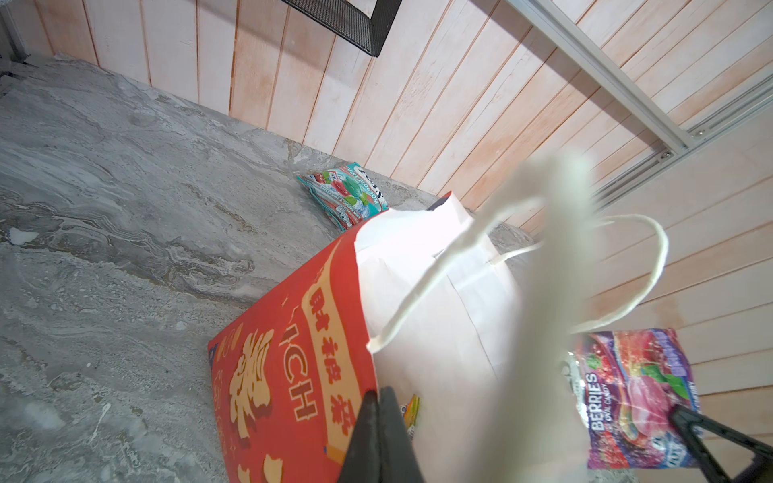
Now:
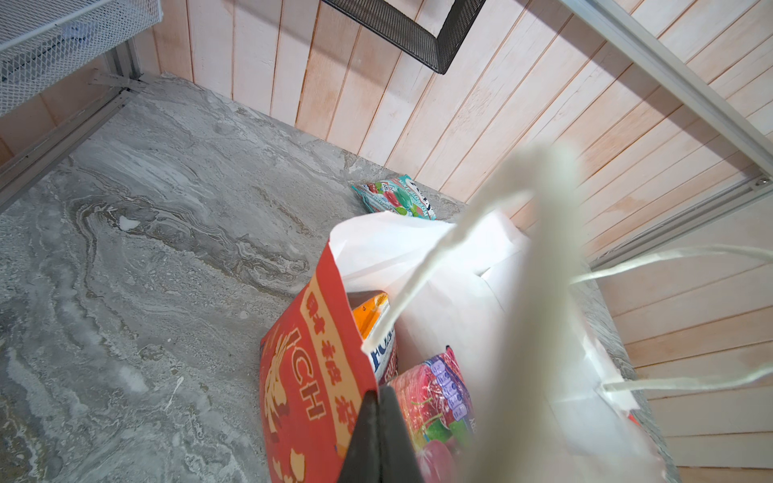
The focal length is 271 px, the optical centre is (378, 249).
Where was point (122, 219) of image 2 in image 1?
[13, 231]
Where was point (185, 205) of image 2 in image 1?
[98, 210]
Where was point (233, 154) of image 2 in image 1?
[155, 149]
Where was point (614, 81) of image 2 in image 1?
[542, 64]
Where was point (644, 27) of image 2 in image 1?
[564, 13]
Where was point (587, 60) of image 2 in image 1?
[517, 44]
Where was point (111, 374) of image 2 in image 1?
[13, 414]
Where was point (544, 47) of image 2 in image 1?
[477, 30]
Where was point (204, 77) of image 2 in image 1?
[112, 59]
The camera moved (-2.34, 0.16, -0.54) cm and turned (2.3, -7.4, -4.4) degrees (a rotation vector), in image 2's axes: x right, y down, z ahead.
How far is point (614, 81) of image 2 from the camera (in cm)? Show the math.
Same point in image 1: (542, 64)
Lens distortion: small, but non-square pixels can throw off triangulation
Depth ≈ 46.6 cm
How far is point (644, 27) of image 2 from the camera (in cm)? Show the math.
Same point in image 1: (564, 13)
Lens distortion: small, but non-square pixels can throw off triangulation
Depth ≈ 37.2 cm
